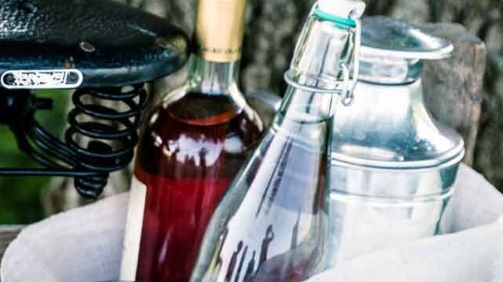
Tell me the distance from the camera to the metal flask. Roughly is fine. 1.5 meters
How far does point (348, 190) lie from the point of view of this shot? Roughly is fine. 1.5 meters
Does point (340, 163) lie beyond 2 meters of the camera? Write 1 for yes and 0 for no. 0
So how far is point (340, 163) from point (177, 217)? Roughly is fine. 0.1 meters
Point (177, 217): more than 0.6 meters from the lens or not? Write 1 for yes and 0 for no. 1
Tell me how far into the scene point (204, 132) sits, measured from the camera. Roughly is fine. 1.6 meters
